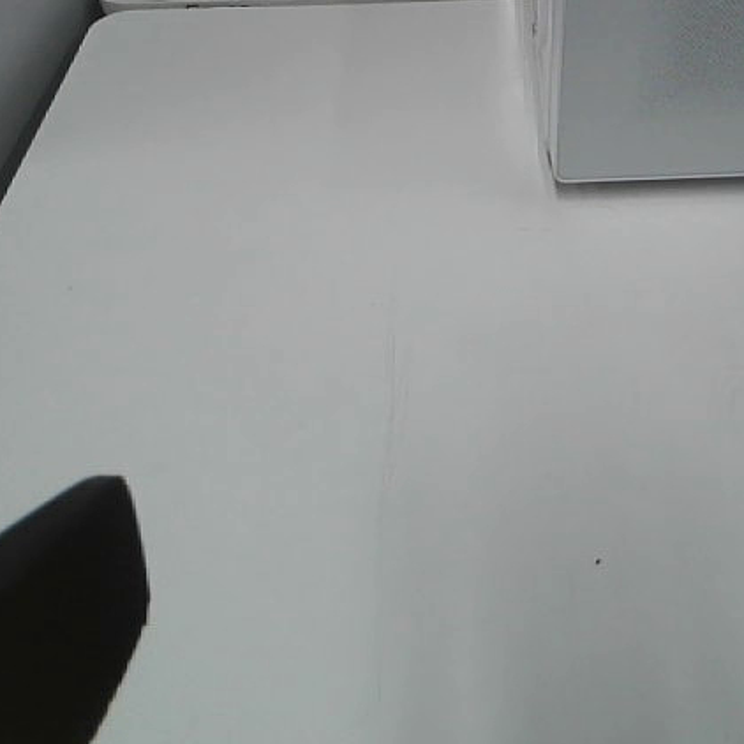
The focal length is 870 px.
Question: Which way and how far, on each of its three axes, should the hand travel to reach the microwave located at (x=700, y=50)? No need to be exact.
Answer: 0.12 m to the right, then 0.04 m up, then 0.38 m forward

